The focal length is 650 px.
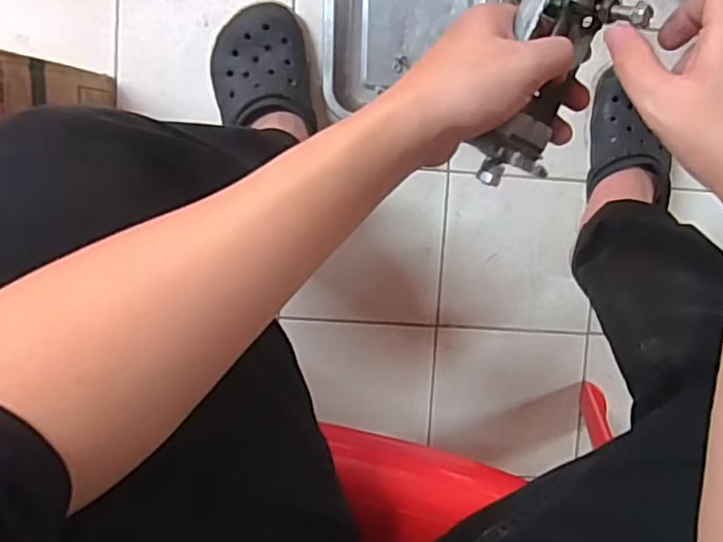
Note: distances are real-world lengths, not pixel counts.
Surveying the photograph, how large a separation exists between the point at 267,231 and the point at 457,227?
56.3 centimetres

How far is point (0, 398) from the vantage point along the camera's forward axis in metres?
0.26

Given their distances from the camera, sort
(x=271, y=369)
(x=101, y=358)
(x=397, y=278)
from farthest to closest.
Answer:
(x=397, y=278) → (x=271, y=369) → (x=101, y=358)

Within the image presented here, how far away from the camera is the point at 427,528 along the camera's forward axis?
483mm

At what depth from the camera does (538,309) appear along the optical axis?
839 mm

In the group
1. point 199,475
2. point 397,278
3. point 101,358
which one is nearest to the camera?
point 101,358

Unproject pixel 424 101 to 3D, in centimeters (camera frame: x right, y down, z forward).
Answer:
(3.1, -8.0, 30.0)

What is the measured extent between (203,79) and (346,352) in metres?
0.38

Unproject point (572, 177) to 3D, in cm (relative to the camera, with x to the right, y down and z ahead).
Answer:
(27.0, -11.8, 78.6)

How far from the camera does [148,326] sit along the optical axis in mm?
272

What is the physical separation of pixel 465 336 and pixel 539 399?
0.13 metres

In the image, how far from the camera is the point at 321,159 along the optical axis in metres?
0.30

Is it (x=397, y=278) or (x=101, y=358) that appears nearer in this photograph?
(x=101, y=358)

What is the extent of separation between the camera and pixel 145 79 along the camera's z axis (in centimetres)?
83.5

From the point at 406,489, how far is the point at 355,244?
388mm

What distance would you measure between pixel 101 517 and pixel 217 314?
0.319 ft

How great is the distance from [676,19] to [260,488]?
333 mm

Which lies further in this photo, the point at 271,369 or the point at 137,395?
the point at 271,369

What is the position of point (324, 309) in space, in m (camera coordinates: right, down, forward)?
(-0.038, 0.045, 0.830)

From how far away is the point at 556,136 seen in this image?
360mm

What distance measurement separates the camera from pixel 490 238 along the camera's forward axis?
2.710ft

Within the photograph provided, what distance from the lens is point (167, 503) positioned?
0.34 metres

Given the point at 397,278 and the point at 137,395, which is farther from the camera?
the point at 397,278
